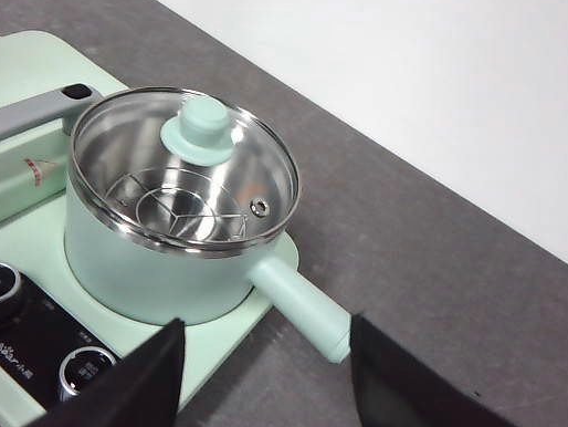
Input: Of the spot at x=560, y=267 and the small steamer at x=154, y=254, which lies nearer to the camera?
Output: small steamer at x=154, y=254
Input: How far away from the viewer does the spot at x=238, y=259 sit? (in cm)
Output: 31.3
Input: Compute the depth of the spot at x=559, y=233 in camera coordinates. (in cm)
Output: 66.9
